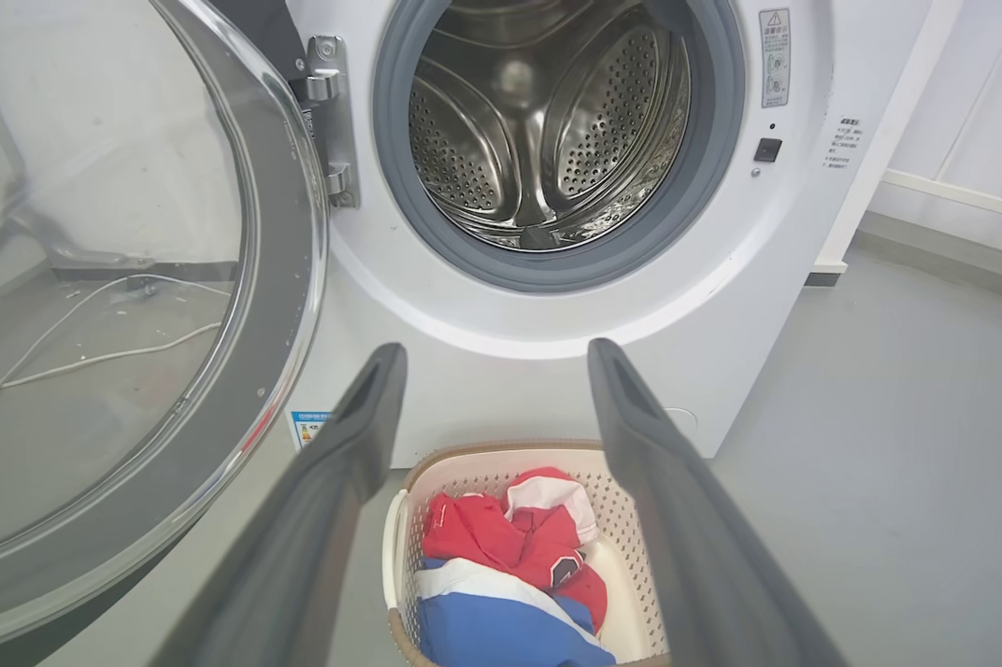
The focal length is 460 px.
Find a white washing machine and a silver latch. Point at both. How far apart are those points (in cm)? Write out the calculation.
White washing machine: at (636, 204), depth ≈ 51.1 cm
Silver latch: at (328, 92), depth ≈ 38.4 cm
Offset in the image plane ≈ 29.7 cm
Depth offset = 51.1 − 38.4 = 12.7 cm
Distance = √(offset in the image plane² + depth offset²) = √(29.7² + 12.7²) = 32.3 cm
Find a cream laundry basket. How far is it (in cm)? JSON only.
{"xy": [478, 468], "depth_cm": 54.7}
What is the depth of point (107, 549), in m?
0.232
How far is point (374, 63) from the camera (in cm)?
38.2
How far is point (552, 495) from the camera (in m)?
0.545
